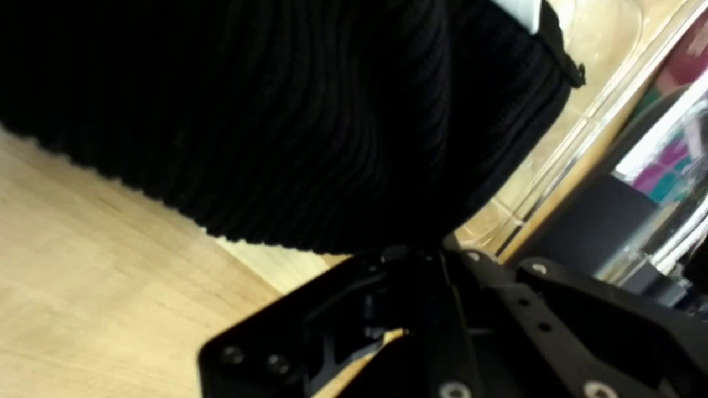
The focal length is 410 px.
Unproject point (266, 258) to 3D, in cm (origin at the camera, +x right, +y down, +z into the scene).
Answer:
(-4.5, 3.0, 20.8)

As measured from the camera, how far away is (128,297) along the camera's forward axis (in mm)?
177

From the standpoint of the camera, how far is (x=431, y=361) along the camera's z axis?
0.248ft

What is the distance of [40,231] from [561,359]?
16.3 cm

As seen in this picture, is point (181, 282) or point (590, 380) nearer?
point (590, 380)

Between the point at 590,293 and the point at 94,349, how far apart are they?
0.659ft

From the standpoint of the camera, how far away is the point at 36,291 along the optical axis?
15.3 centimetres

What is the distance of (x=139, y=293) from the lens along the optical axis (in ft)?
0.59

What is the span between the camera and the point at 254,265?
20.7 centimetres

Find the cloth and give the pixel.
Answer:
(310,127)

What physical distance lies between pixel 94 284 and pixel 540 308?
0.17 meters

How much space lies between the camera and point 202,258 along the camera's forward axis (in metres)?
0.19

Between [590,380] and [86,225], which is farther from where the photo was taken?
[86,225]

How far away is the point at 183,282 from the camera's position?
0.19 metres

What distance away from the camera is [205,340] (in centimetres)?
21.7

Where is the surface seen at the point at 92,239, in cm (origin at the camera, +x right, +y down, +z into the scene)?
(-9.9, 1.5, 15.4)
